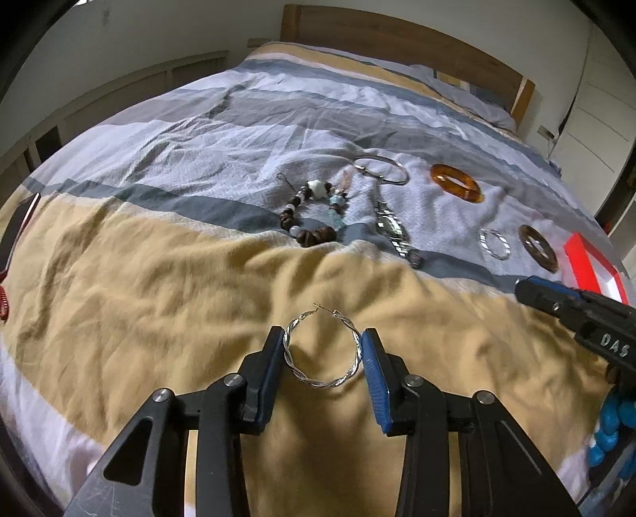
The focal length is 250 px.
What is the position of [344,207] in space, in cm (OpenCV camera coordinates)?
(1.7, -5.2, 19.8)

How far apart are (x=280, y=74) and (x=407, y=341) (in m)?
0.904

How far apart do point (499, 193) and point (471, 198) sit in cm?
9.9

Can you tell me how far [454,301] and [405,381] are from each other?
96 mm

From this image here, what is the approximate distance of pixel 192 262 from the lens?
0.457ft

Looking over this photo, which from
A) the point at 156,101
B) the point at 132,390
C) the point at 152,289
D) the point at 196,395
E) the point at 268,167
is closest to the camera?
the point at 196,395

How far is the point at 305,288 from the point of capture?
14.5cm

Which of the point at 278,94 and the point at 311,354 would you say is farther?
the point at 278,94

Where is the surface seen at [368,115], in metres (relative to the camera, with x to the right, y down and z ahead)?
(0.087, -0.299, 0.397)

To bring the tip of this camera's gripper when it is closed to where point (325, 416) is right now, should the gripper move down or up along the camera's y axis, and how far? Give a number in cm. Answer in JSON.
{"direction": "down", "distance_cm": 3.6}

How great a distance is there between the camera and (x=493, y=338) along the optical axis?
0.134 meters

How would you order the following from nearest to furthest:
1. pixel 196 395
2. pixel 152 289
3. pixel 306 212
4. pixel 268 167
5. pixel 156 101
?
pixel 196 395 → pixel 152 289 → pixel 306 212 → pixel 268 167 → pixel 156 101

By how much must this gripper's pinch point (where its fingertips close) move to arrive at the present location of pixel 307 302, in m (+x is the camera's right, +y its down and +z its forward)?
(-0.009, -0.017, 0.009)

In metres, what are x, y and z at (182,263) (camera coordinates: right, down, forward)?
(-0.090, -0.004, 0.138)

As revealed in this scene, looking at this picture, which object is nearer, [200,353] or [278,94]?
[200,353]

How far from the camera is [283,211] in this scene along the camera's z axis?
0.178 meters

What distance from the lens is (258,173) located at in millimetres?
208

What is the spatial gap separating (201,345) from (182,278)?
4.6cm

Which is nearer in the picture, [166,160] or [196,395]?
[196,395]

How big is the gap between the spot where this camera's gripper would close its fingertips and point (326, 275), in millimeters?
38

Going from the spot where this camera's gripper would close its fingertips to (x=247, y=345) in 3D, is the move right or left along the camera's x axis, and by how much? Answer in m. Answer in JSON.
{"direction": "left", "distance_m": 0.040}

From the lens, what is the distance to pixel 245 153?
0.755 feet

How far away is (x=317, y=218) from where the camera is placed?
183mm

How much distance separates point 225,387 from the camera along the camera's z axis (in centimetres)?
7.0

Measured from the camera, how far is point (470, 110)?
1012 mm

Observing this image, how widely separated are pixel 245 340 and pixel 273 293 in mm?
32
